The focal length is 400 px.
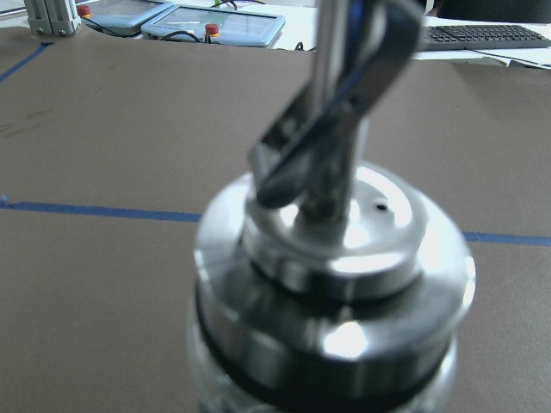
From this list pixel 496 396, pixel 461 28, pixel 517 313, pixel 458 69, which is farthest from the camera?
pixel 461 28

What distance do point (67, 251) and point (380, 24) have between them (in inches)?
10.79

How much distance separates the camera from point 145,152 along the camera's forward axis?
387mm

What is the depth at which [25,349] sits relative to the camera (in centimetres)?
22.5

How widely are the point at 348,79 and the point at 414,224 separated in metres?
0.057

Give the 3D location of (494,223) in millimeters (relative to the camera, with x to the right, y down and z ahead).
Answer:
(185, 15, 337)

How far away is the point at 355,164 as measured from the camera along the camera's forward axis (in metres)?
0.109

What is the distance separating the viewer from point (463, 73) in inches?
23.66

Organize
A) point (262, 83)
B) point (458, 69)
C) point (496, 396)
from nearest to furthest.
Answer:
point (496, 396) → point (262, 83) → point (458, 69)

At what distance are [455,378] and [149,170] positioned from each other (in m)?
0.289

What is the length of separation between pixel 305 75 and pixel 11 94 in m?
0.366

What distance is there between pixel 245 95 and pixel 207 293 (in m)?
0.408

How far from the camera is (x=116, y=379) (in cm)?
21.6

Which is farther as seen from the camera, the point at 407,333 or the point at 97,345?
the point at 97,345

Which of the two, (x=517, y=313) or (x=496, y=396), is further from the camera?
(x=517, y=313)

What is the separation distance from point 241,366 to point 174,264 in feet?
0.558

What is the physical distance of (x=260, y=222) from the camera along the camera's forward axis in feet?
0.404

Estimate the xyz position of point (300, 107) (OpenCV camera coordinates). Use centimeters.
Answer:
(0.6, -2.5, 10.2)

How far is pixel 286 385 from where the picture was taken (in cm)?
11.6

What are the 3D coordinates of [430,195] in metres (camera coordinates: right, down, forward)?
(0.139, -0.009, 0.362)

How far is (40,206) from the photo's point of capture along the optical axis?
1.041 ft

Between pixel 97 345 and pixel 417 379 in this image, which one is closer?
pixel 417 379

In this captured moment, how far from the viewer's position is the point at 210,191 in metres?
0.346
